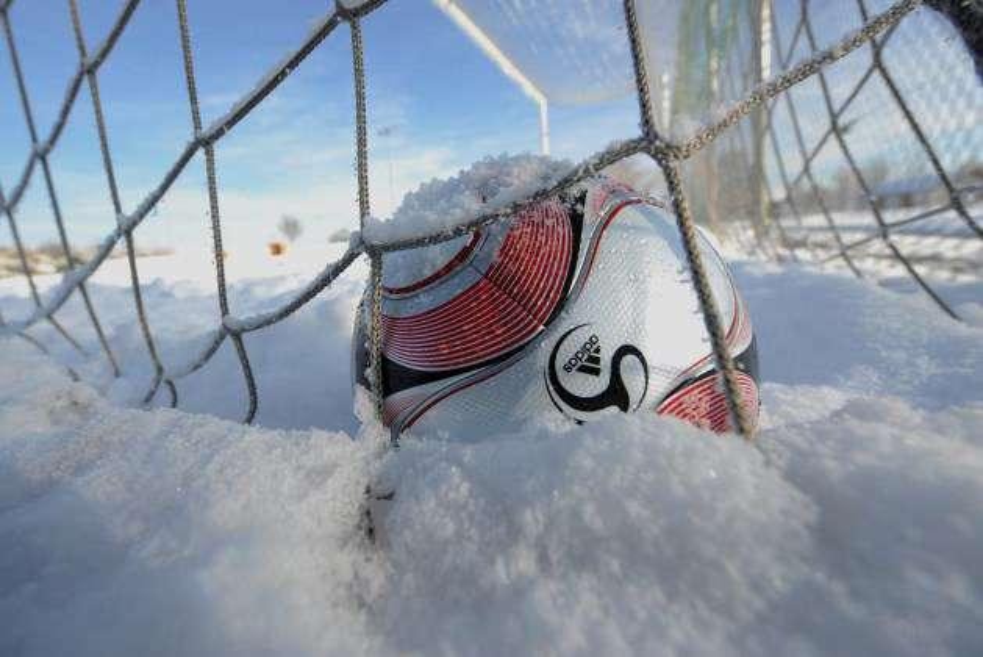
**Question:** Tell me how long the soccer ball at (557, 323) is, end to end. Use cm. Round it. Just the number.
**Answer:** 21

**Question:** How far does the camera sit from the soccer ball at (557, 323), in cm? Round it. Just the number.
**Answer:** 40

